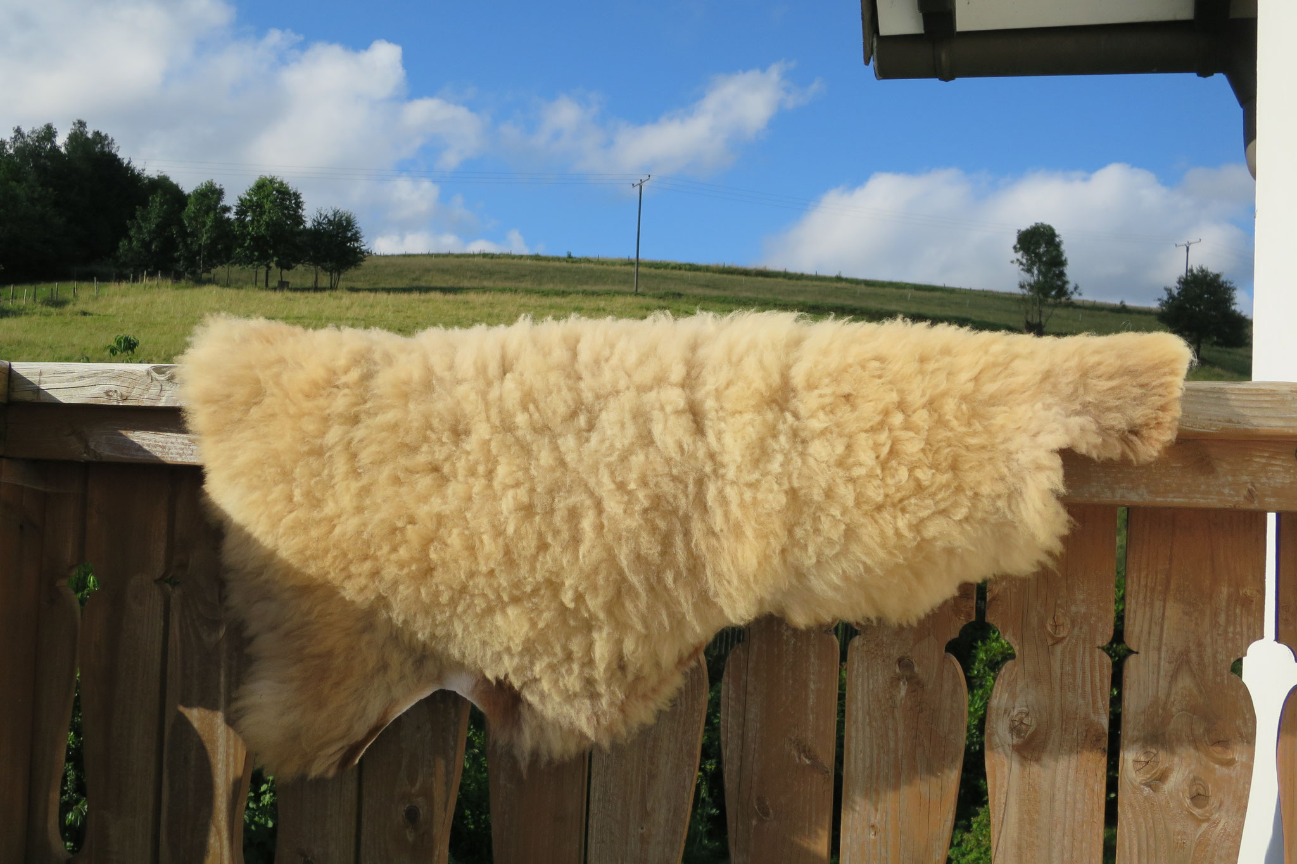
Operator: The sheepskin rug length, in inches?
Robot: 41.7 inches
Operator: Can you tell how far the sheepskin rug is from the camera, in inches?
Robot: 36.9 inches
